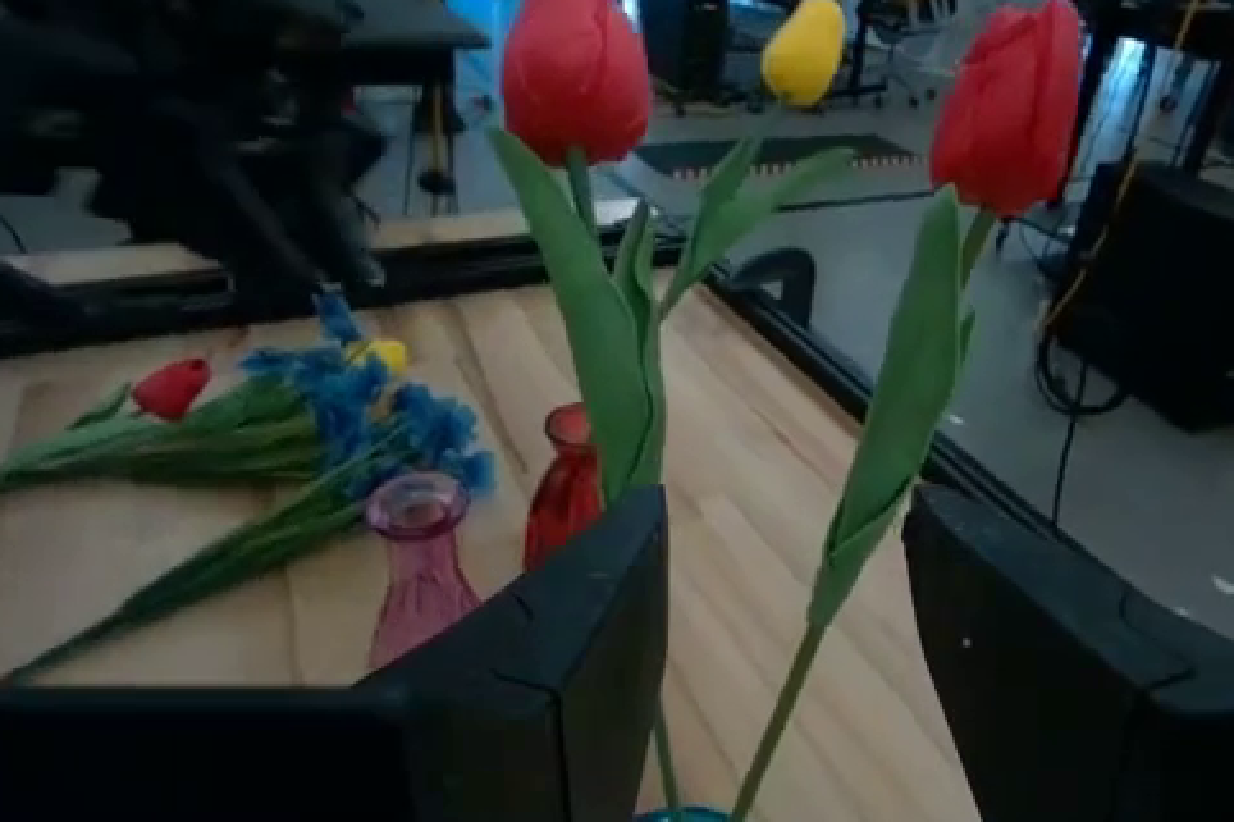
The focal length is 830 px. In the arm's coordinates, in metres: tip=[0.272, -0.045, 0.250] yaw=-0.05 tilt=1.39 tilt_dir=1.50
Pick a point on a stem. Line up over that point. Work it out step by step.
Stem: at (815, 628)
Where the gripper would land: below the picture
Offset right in the picture ≈ 0.022 m
Offset up in the picture ≈ 0.066 m
Picture right, in the arm's axes = (cos(yaw), sin(yaw)) = (cos(-0.05), sin(-0.05)) = (0.999, -0.050)
Picture up, in the arm's axes = (-sin(yaw), cos(yaw)) = (0.050, 0.999)
Move = offset right * picture right + offset up * picture up = 0.022 * (0.999, -0.050) + 0.066 * (0.050, 0.999) = (0.025, 0.065) m
New position = tip + move = (0.272, -0.045) + (0.025, 0.065) = (0.297, 0.020) m
Distance to move = sqrt(0.025^2 + 0.065^2) = 0.070 m
Lined up to begin with (within 0.02 m)? 0.070 >= 0.02, so no
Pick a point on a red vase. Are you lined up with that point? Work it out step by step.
Red vase: at (564, 510)
Where the gripper would land: below the picture
Offset right in the picture ≈ -0.071 m
Offset up in the picture ≈ 0.231 m
Picture right, in the arm's axes = (cos(yaw), sin(yaw)) = (cos(-0.05), sin(-0.05)) = (0.999, -0.050)
Picture up, in the arm's axes = (-sin(yaw), cos(yaw)) = (0.050, 0.999)
Move = offset right * picture right + offset up * picture up = -0.071 * (0.999, -0.050) + 0.231 * (0.050, 0.999) = (-0.059, 0.234) m
New position = tip + move = (0.272, -0.045) + (-0.059, 0.234) = (0.213, 0.189) m
Distance to move = sqrt((-0.059)^2 + 0.234^2) = 0.241 m
Lined up (within 0.02 m)? 0.241 >= 0.02, so no
